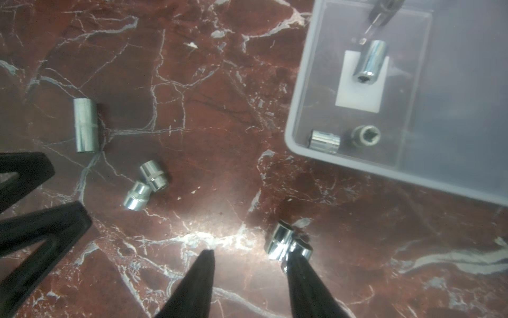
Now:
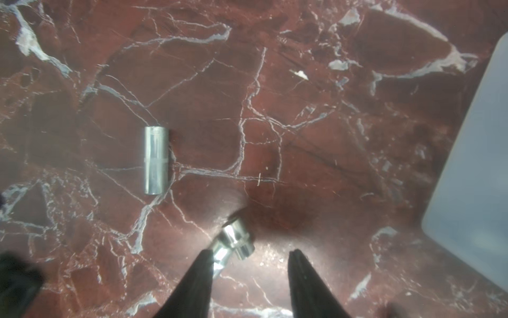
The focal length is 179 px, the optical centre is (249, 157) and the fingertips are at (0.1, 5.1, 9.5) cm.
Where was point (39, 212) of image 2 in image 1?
out of view
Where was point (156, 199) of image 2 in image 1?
[92, 161]
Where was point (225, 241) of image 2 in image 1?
[143, 180]
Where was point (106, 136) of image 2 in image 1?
[48, 117]
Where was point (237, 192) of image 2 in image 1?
[154, 144]
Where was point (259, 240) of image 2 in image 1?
[175, 178]
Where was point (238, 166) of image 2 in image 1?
[153, 123]
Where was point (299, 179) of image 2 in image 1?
[199, 124]
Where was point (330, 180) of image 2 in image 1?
[222, 122]
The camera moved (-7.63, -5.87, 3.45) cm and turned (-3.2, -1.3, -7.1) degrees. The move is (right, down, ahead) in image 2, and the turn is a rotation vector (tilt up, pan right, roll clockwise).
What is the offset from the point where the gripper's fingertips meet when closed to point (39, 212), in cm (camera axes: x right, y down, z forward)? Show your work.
Same point in image 1: out of view, so can't triangulate
Depth by eye ≈ 16.7 cm
Right of the camera ≈ -19.7 cm
Down from the camera ≈ 4.9 cm
From the fingertips = (right, down, depth) - fingertips = (-19.7, 4.9, 16.7) - (0.1, 5.1, 9.5) = (-19.8, -0.2, 7.2) cm
If I closed now, would that point be between the fingertips? no
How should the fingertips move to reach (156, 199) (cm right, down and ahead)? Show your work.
Same point in image 1: (92, 161)
Lens distortion: small
Corrected for the turn = (92, 161) rotated by (3.2, 1.3, 7.1) degrees = (100, 132)
Parallax in y = 132 - 199 = -67 px
Pixels from centre = 132 - 157 = -25 px
Depth = (focal length * move down - pixels from centre * move ahead) / parallax = (179 * (-5.87) - (-25) * 3.45) / (-67) = (-1050.73 - (-86.25)) / (-67) = -964.48 / (-67) = 14.4 cm
Right of the camera ≈ -7.5 cm
Down from the camera ≈ 3.2 cm
From the fingertips = (right, down, depth) - fingertips = (-7.5, 3.2, 14.4) - (0.1, 5.1, 9.5) = (-7.6, -1.9, 4.9) cm
If I closed now, would that point be between the fingertips? no
